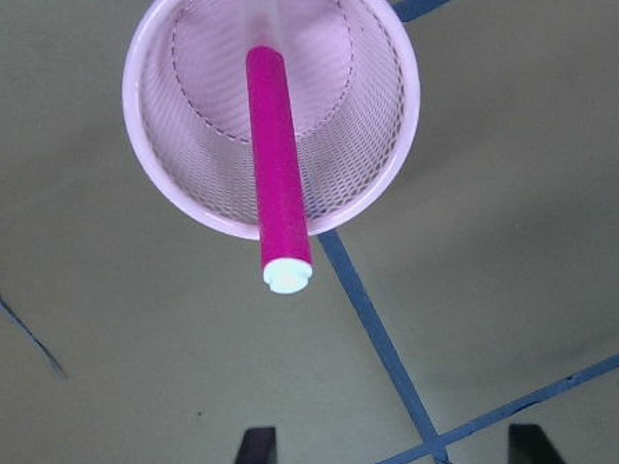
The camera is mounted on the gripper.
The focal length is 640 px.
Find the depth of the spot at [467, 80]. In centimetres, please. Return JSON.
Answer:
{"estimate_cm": 29.9}
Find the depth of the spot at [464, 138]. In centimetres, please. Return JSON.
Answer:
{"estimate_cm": 31.1}
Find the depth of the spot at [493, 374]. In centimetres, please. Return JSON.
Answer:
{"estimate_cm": 37.6}
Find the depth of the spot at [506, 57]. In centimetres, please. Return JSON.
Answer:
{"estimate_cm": 29.6}
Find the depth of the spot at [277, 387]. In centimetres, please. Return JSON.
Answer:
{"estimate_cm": 36.2}
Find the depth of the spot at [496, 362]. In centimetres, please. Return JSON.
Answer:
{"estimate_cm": 37.2}
